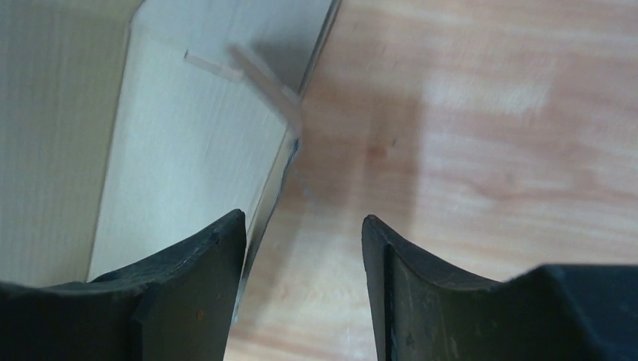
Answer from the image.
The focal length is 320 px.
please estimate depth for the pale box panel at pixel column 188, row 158 17.3 centimetres
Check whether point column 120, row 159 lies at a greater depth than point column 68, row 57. yep
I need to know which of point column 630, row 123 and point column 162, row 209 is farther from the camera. point column 162, row 209
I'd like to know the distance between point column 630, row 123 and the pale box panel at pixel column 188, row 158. 20.7 centimetres
